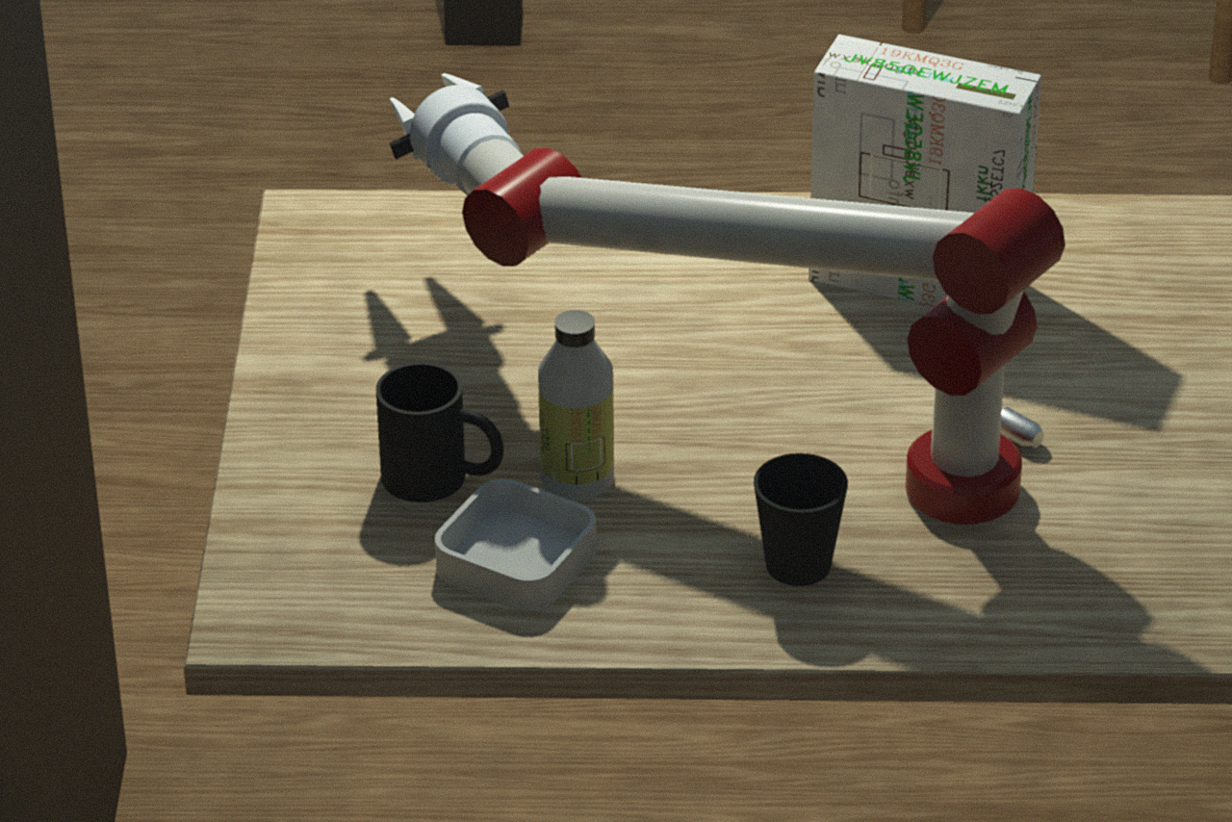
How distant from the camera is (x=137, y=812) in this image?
141.27 inches

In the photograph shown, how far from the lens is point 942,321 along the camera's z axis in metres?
2.776

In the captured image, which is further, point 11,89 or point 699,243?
point 11,89

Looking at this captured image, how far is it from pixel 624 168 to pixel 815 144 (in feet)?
4.605

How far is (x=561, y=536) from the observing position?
2.863 metres

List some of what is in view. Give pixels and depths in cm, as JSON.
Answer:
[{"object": "plug", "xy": [1020, 429], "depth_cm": 293.6}, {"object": "tray", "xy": [516, 545], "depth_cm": 285.5}]

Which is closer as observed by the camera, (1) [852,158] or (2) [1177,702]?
(2) [1177,702]

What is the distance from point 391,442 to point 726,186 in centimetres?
158.6

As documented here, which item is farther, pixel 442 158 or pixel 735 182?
pixel 735 182

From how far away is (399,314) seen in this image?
10.148 ft

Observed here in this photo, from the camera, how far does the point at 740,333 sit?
10.069ft

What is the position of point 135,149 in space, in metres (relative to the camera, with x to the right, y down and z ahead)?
(-0.564, -0.307, 4.477)

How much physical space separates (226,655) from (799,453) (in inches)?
17.54

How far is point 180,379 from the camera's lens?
4.122m

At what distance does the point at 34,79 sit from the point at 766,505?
0.758 m

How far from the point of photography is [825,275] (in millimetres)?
3117

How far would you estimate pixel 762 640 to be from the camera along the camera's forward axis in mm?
2772

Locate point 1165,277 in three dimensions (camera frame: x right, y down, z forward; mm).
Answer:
(450, -109, 3126)
